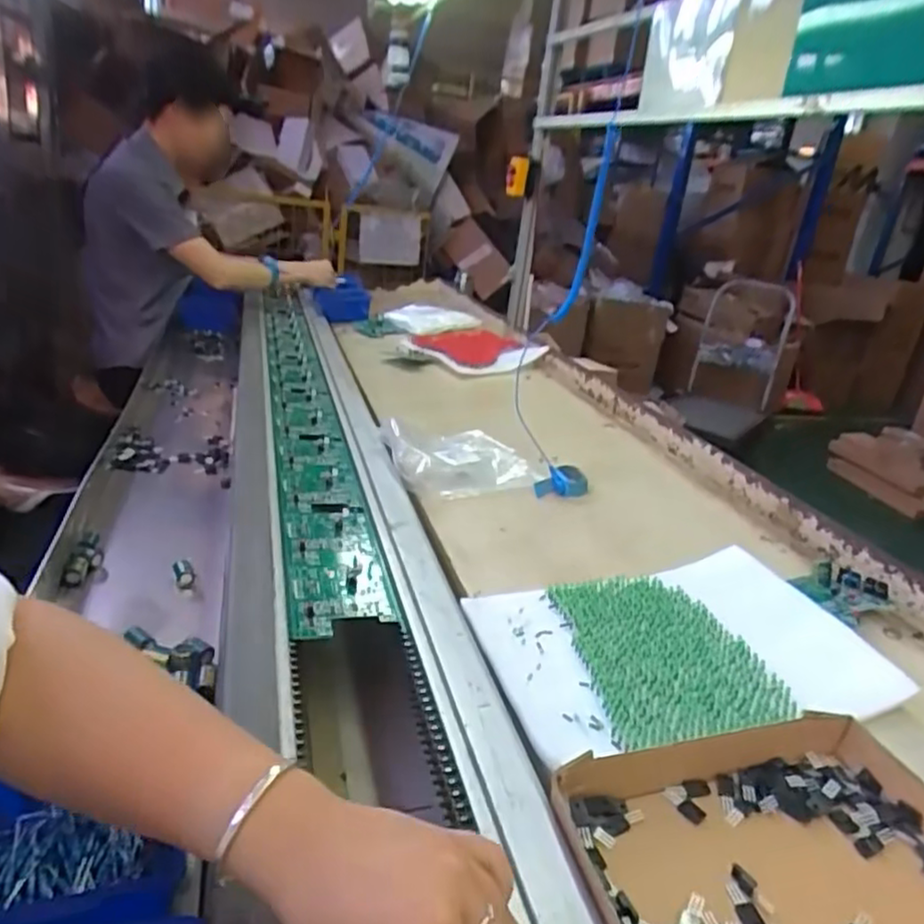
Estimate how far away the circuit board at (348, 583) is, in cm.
67.5
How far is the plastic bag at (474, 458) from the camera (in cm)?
93.5
